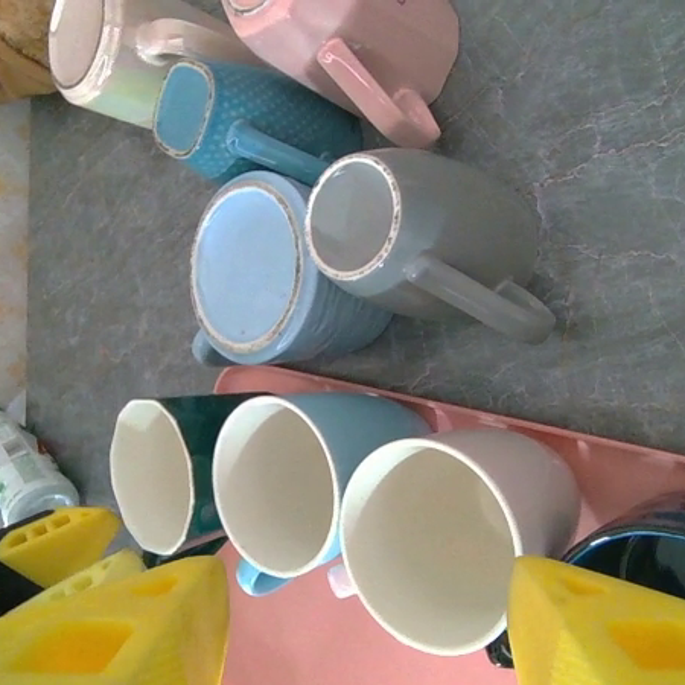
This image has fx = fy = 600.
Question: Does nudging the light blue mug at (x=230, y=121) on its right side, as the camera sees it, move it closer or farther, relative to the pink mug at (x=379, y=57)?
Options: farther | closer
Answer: farther

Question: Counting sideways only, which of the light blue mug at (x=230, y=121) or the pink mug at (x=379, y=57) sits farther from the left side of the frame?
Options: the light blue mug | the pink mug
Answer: the pink mug

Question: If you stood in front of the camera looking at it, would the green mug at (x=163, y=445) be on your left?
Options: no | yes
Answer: no

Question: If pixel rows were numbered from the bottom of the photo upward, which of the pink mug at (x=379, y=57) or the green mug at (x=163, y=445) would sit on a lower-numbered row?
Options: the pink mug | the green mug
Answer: the green mug

